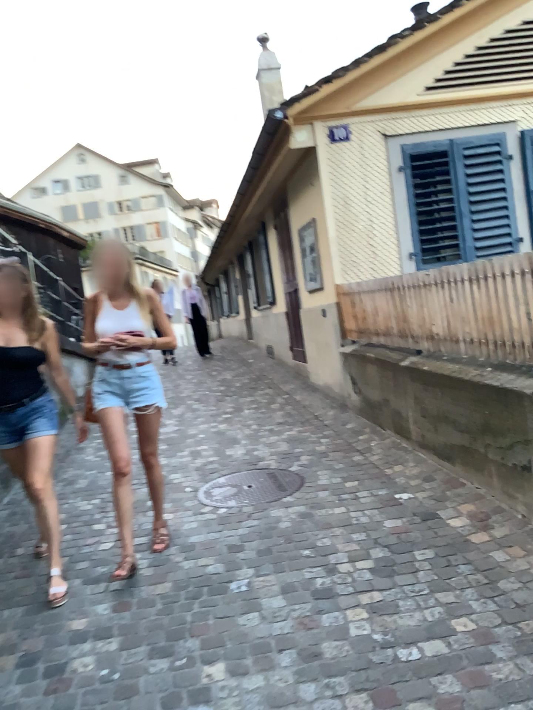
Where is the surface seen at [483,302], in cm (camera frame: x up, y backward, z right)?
(25, -330, 121)

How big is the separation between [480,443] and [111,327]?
217 centimetres

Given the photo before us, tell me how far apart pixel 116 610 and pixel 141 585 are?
0.69 ft

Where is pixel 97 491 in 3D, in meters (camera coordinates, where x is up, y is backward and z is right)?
(-1.03, -4.24, -1.20)

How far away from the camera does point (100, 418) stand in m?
3.12

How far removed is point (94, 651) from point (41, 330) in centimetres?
160

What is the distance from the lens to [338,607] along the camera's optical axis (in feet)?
7.98

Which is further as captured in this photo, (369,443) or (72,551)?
(369,443)

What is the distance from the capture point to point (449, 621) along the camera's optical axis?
227 centimetres

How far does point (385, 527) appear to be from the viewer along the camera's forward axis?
313 cm

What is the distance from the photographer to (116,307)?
3.15m

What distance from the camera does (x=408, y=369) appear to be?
4.19 meters

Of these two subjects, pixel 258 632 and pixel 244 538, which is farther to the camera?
pixel 244 538

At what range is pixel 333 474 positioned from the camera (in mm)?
4094

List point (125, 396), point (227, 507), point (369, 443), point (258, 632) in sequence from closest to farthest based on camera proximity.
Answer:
point (258, 632) < point (125, 396) < point (227, 507) < point (369, 443)

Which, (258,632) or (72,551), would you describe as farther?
(72,551)

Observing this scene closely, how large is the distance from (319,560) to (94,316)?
1.71 meters

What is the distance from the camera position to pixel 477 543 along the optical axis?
284 cm

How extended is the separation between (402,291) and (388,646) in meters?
2.64

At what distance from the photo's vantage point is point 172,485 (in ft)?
13.9

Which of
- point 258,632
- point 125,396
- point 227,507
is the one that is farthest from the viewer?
point 227,507

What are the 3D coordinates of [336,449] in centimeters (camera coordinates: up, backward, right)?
(-81, -468, 56)

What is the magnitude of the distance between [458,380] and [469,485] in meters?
0.63
